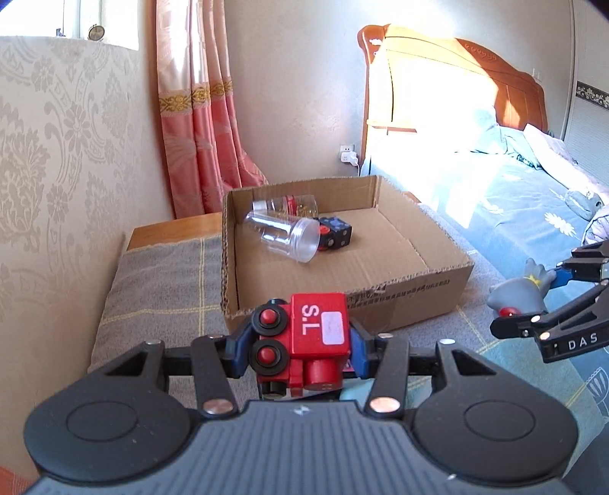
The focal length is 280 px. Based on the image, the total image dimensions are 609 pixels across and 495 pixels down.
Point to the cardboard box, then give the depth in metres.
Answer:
(419,289), 0.252 metres

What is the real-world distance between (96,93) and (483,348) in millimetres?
658

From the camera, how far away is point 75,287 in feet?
0.852

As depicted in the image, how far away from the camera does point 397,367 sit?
3.05 inches

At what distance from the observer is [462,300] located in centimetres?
32.1

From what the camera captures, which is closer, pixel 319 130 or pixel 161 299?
pixel 161 299

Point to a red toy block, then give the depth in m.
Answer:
(318, 335), 0.127 m

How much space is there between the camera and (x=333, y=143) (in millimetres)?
1496

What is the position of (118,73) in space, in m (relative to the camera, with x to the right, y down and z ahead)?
(-0.366, -0.365, 0.392)

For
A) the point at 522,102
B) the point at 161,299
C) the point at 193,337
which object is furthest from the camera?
the point at 522,102

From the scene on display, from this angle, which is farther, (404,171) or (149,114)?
(404,171)

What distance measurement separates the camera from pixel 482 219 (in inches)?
28.61

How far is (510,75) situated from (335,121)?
56.03 inches

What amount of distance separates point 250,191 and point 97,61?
1.200 ft

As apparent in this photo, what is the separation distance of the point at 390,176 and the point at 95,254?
3.893ft

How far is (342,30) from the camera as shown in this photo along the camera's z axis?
109.9 cm

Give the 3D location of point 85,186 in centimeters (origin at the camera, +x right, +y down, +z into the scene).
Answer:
(-30.5, -9.8, 30.6)

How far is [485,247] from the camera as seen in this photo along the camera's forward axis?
0.720 metres

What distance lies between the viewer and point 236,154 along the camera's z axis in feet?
3.564
